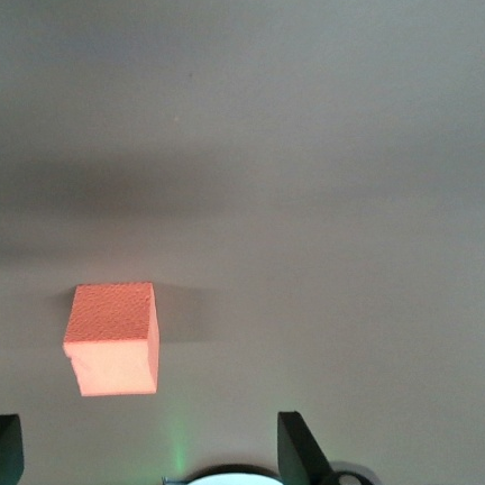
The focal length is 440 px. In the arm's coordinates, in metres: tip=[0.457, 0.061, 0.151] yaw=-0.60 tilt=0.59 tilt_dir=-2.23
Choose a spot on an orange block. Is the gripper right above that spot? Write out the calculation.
Orange block: at (112, 338)
Going straight down, the gripper lands at: (169, 194)
Error right in the picture ≈ -0.039 m
Error up in the picture ≈ -0.083 m
Picture right, in the arm's axes = (cos(yaw), sin(yaw)) = (cos(-0.60), sin(-0.60)) = (0.825, -0.565)
Picture up, in the arm's axes = (-sin(yaw), cos(yaw)) = (0.565, 0.825)
Move = error right × picture right + error up × picture up = -0.039 × (0.825, -0.565) + (-0.083) × (0.565, 0.825) = (-0.079, -0.046) m
Target = tip + move = (0.457, 0.061) + (-0.079, -0.046) = (0.378, 0.015) m
Distance to move = √((-0.079)² + (-0.046)²) = 0.091 m
Lined up (within 0.02 m)? 0.091 ≥ 0.02, so no
